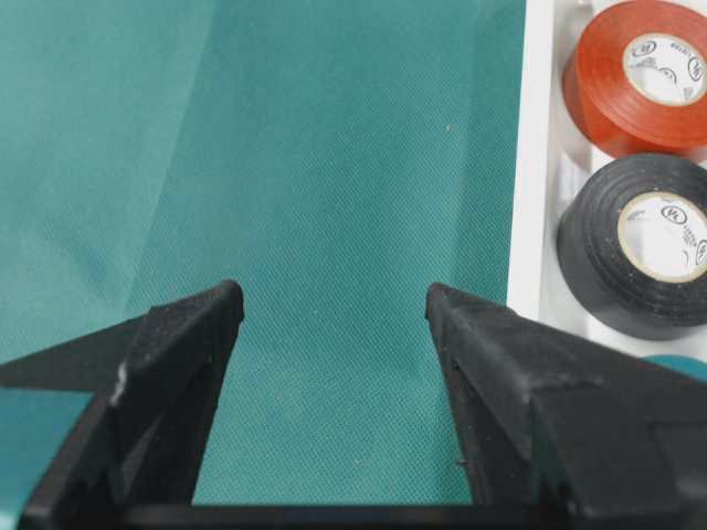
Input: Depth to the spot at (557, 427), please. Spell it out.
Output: three inches
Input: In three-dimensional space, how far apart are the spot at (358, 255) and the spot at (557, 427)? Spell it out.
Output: eight inches
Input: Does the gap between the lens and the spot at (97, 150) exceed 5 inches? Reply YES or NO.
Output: YES
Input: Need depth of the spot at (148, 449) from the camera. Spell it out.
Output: five inches
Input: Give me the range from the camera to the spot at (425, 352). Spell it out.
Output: ten inches
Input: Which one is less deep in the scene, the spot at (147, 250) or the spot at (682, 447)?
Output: the spot at (682, 447)
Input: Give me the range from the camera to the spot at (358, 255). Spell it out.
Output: eleven inches
